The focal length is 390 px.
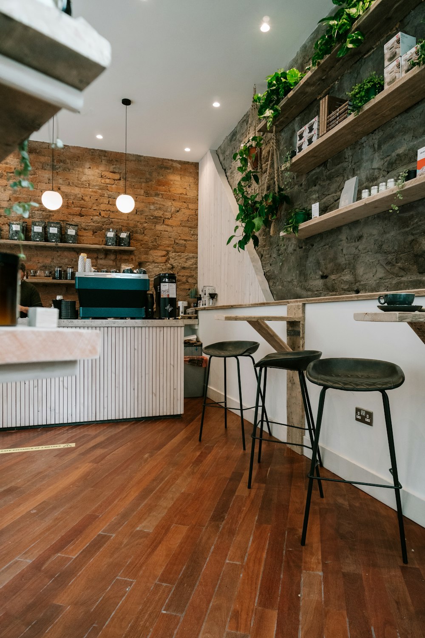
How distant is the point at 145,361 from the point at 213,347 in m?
0.78

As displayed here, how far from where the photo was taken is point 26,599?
1.40 m

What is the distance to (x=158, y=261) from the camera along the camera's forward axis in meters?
6.41

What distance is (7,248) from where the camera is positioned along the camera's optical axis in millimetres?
5648

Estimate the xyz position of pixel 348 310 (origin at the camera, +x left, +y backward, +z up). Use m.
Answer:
(-0.88, -2.50, 0.06)

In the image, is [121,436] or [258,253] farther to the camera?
[258,253]

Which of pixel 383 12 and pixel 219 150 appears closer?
pixel 383 12

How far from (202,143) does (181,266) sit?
6.35 ft

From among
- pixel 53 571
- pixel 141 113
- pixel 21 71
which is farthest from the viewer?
pixel 141 113

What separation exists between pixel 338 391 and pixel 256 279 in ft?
6.73

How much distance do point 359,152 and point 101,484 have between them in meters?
2.95

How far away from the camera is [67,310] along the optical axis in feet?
12.0

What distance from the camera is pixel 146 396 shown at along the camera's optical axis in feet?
12.6

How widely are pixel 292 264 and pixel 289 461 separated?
1.91 meters

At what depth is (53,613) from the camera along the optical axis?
1334mm

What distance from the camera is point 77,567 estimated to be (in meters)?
1.58

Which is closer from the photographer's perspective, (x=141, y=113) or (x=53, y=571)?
(x=53, y=571)

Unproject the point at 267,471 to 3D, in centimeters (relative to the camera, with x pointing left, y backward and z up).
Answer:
(-37, -260, -103)

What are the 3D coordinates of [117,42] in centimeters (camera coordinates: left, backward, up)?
(92, -373, 268)

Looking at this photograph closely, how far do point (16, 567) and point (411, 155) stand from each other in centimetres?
308

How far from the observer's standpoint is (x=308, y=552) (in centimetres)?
170

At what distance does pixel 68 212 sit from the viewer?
19.6ft

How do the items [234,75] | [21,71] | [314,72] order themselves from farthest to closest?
[234,75]
[314,72]
[21,71]
